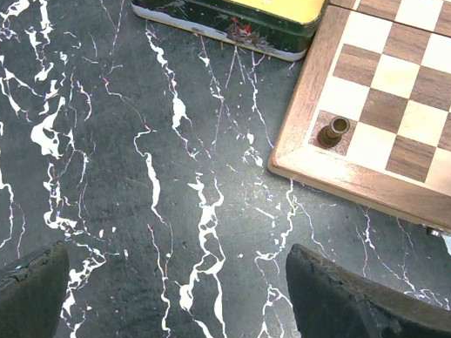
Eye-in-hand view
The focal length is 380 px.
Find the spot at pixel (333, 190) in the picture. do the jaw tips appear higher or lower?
lower
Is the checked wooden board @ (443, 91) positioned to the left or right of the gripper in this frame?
right
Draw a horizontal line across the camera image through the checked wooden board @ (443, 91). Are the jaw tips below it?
yes
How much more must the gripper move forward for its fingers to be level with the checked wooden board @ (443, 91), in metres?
0.172
